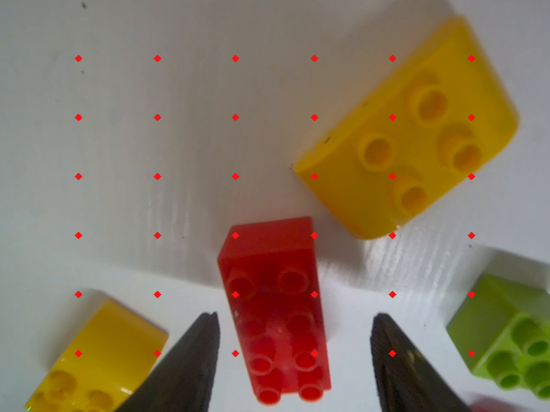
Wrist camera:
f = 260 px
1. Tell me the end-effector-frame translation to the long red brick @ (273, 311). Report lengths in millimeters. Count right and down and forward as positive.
[-7, -17, -7]
